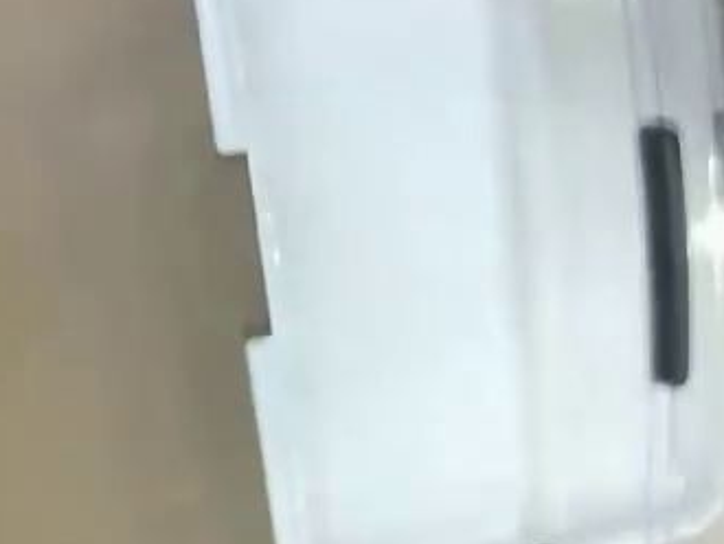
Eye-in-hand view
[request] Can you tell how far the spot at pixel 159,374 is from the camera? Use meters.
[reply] roughly 0.397 m
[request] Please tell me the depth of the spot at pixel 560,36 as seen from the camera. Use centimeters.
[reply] roughly 40.8 cm
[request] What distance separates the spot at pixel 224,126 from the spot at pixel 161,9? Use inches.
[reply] roughly 2.6 in
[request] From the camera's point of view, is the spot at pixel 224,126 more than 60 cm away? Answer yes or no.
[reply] no
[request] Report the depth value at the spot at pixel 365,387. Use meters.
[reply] roughly 0.416 m
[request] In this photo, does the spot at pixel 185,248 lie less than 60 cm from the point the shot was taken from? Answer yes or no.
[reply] yes
